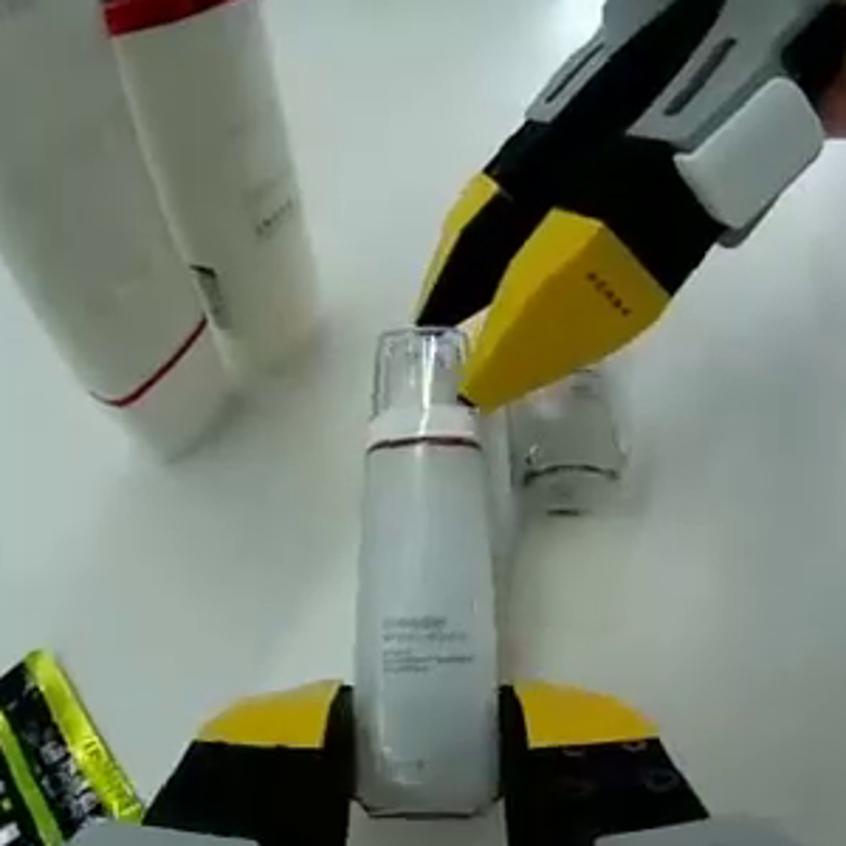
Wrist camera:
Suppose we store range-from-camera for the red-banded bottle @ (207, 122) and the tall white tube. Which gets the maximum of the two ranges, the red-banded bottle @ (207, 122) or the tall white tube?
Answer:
the red-banded bottle
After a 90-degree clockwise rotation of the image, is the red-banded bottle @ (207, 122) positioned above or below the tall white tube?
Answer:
below
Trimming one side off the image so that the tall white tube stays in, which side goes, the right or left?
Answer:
right
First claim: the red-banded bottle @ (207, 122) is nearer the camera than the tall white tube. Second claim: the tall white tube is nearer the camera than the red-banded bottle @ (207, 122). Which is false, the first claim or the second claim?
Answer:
the first claim
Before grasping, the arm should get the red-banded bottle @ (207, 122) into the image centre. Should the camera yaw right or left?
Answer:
left
